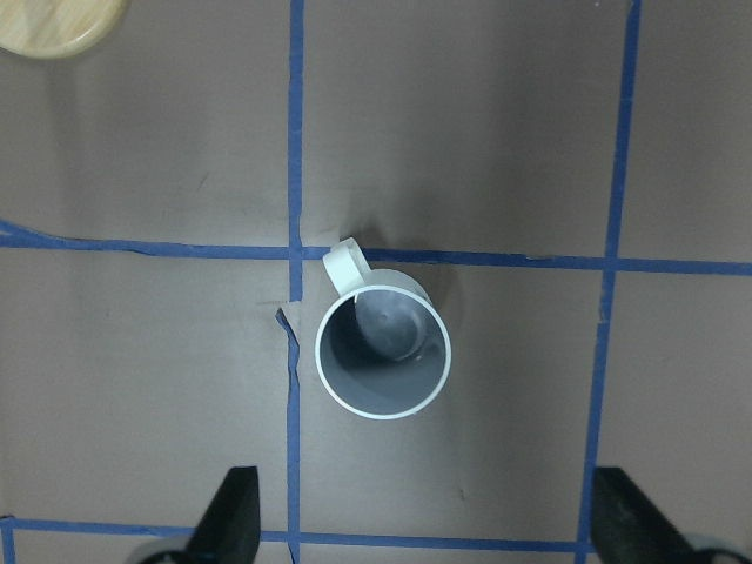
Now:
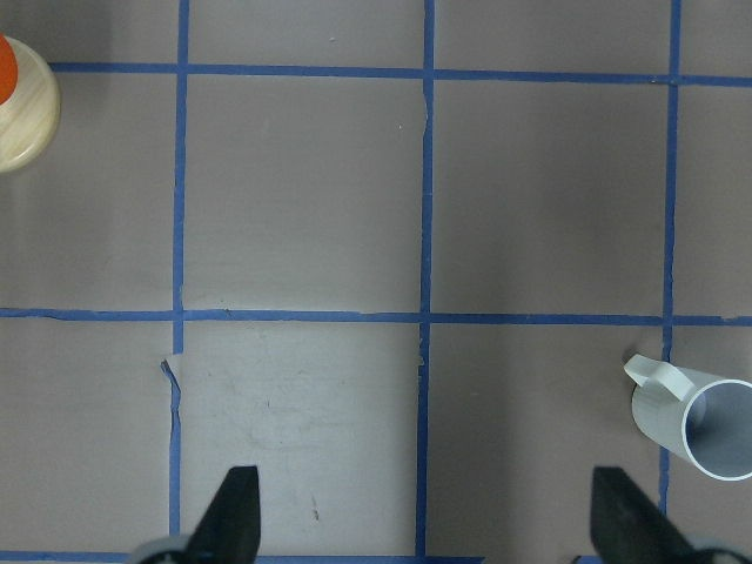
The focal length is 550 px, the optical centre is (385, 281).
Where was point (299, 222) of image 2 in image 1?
[455, 133]
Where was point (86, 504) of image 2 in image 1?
[187, 474]
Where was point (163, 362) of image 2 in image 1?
[278, 311]
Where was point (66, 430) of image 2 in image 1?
[160, 390]
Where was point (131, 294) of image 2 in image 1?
[235, 224]
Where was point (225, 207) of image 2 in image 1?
[357, 110]
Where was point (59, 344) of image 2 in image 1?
[147, 286]
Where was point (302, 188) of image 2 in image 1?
[462, 85]
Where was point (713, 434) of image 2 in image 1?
out of view
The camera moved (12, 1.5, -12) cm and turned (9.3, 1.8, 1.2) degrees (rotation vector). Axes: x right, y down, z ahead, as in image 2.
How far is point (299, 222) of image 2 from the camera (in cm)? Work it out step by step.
In image 1: (455, 133)
Lens distortion: small
Without the rotation = (455, 133) rotated by (-9.3, -1.8, -1.2) degrees = (434, 225)
Shift in x = 434 − 299 = 135 px
Pixels from centre = 434 − 385 = 49 px
Depth = (focal length × move right − pixels from centre × move ahead) ÷ shift = (550 × 12 − 49 × (-12)) ÷ 135 = (6600 − (-588)) ÷ 135 = 7188 ÷ 135 = 53.2 cm
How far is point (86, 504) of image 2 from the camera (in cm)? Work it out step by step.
In image 1: (187, 474)
Lens distortion: small
Without the rotation = (187, 474) rotated by (-9.3, -1.8, -1.2) degrees = (157, 589)
Shift in y = 589 − 504 = 85 px
Pixels from centre = 589 − 281 = 308 px
Depth = (focal length × move down − pixels from centre × move ahead) ÷ shift = (550 × 1.5 − 308 × (-12)) ÷ 85 = (825 − (-3696)) ÷ 85 = 4521 ÷ 85 = 53.2 cm
